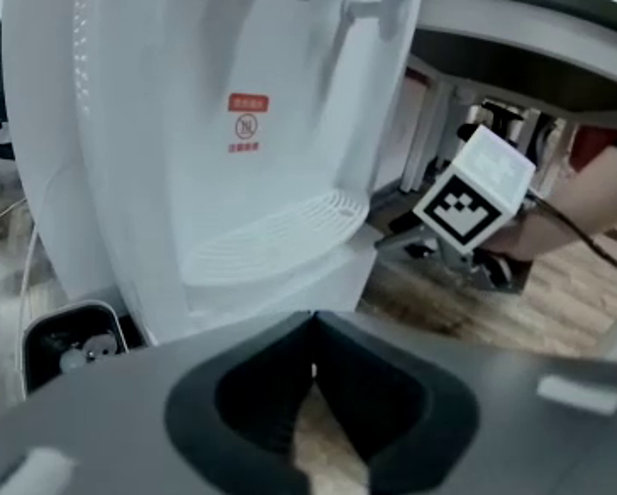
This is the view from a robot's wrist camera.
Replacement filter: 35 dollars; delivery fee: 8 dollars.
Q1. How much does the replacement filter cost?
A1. The replacement filter costs 35 dollars.

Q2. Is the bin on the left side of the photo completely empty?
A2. No, there are some pale or clear items inside it.

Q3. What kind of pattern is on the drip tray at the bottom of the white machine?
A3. Rows of narrow slots.

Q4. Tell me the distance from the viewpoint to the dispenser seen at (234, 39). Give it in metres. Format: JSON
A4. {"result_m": 0.116}

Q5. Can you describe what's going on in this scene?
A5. A pair of black gripper fingers points toward a large white appliance that looks like a water dispenser, with a small black bin beside it. To the right, a person's arm is near a white cube carrying a black-and-white marker, with some equipment under a round-edged table. The floor looks like light wood.

